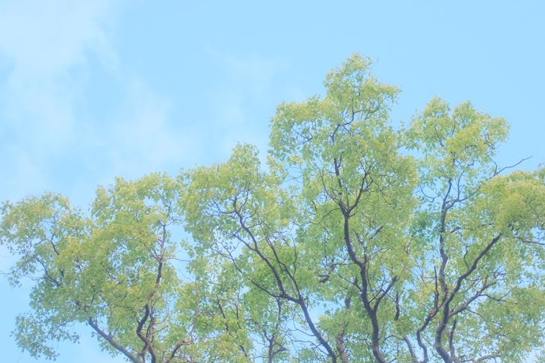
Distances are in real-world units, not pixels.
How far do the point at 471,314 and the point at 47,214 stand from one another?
1133 centimetres

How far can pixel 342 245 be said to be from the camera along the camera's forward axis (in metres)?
16.7

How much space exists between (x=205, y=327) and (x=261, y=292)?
6.21 feet

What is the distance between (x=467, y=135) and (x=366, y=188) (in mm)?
2772

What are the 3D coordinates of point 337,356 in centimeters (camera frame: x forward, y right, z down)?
(1828, 170, 457)

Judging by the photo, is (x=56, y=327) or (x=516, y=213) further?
(x=56, y=327)

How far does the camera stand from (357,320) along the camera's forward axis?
17.1 metres

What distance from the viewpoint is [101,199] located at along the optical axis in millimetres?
18220

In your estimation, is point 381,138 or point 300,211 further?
point 300,211

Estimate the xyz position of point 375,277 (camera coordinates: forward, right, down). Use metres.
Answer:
(16.89, 2.49, 2.32)

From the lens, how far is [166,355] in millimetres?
18165

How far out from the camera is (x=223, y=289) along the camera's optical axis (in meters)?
18.9

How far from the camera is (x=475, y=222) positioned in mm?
15967

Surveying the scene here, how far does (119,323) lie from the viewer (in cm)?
1714

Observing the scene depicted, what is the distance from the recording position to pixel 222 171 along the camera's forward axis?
16.1m

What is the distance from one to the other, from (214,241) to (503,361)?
27.0 ft

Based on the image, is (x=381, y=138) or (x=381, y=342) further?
(x=381, y=342)

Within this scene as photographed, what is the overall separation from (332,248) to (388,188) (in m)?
2.07

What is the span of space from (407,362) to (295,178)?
6057 mm

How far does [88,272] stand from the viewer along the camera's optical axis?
679 inches

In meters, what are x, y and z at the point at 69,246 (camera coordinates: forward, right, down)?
(17.34, -4.91, 1.58)
